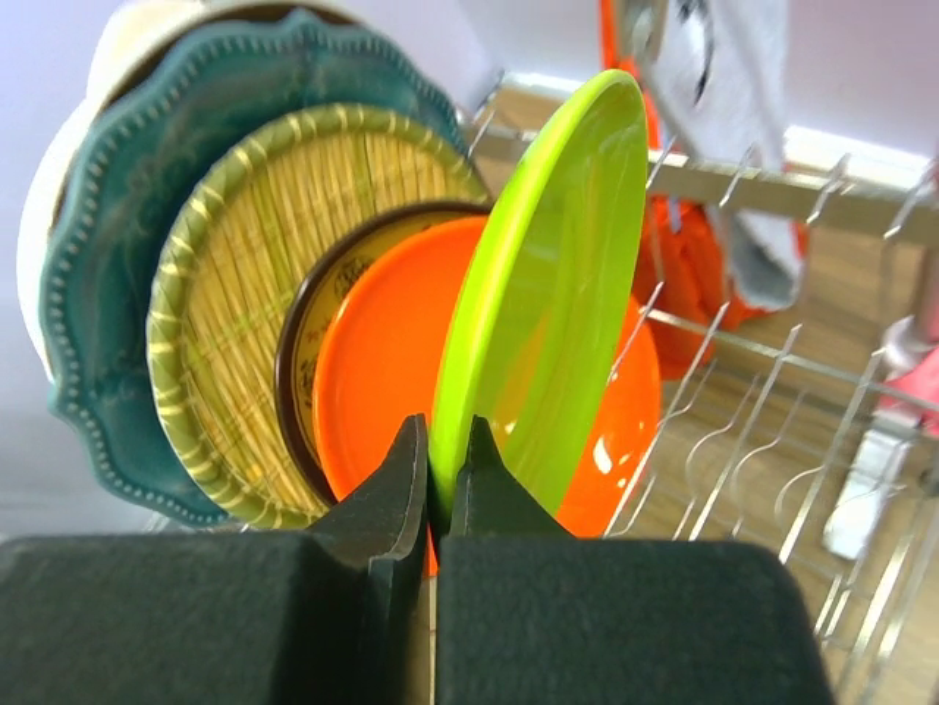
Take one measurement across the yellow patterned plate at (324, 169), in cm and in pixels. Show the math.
Actual span ≈ 15.3 cm
Opposite edges: (192, 476), (384, 110)
Span in the image = √((384 - 192)² + (476 - 110)²) = 413 px
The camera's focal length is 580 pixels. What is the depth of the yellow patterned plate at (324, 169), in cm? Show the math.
Depth = focal length × actual span / span in the image = 580 × 15.3 / 413 = 21.5 cm
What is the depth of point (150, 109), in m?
0.161
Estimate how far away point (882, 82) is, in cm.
52.4
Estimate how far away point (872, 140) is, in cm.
58.2
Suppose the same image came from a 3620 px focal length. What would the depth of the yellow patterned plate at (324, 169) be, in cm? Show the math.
Depth = focal length × actual span / span in the image = 3620 × 15.3 / 413 = 134.1 cm
